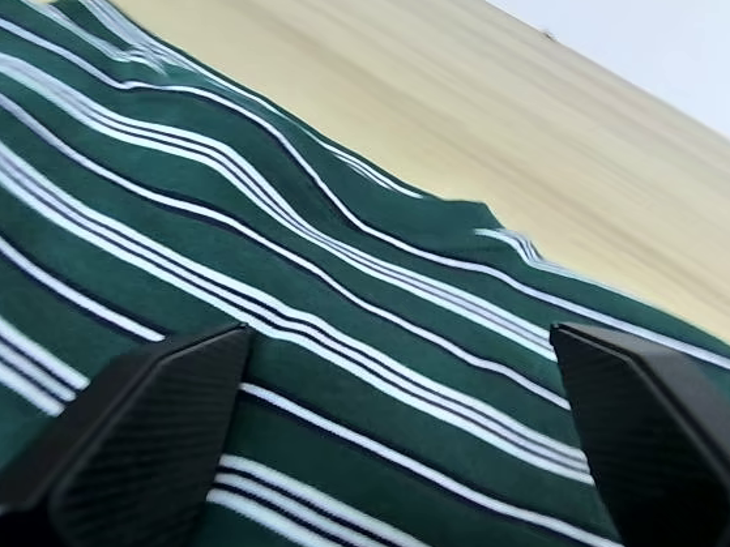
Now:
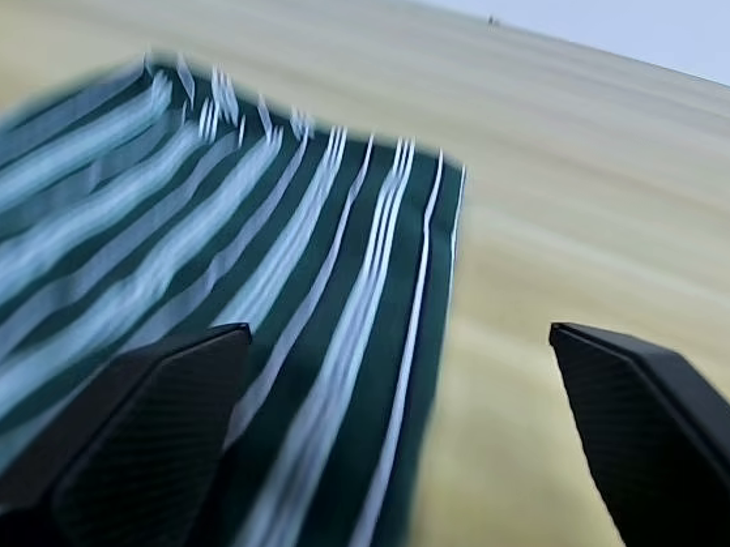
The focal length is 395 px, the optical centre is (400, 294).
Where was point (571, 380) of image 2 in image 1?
on the gripper
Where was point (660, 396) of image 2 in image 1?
on the gripper
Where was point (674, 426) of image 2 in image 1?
on the gripper
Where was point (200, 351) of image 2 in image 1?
on the gripper
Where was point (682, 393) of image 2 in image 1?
on the gripper
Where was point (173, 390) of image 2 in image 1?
on the gripper
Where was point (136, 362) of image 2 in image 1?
on the gripper
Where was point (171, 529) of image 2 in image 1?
on the gripper
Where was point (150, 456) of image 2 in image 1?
on the gripper
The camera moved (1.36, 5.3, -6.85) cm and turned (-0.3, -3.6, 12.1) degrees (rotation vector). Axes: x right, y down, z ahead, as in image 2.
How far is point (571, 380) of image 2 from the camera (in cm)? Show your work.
Same point in image 1: it moves with the camera, so can't triangulate
Depth by eye ≈ 8.9 cm
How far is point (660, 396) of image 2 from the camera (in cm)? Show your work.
Same point in image 1: it moves with the camera, so can't triangulate
Depth by eye ≈ 6.0 cm
